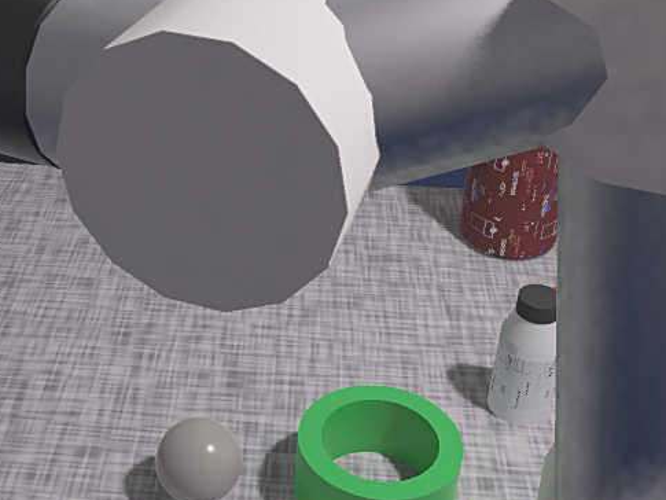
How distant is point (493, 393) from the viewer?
0.79 m

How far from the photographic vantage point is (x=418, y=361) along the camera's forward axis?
834 millimetres

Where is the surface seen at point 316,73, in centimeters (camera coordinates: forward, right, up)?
(29.5, -0.5, 4.9)

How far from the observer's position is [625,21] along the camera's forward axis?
324 millimetres

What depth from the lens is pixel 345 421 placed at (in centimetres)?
72.2

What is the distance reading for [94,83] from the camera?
0.30 metres

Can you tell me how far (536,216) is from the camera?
938mm

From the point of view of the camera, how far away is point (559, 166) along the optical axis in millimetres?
402

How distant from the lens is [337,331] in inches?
33.80

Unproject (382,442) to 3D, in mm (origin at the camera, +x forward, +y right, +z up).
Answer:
(740, 34, -134)

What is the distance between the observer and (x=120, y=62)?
0.968ft

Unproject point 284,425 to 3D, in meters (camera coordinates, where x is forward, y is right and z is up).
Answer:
(0.761, -0.035, -0.126)
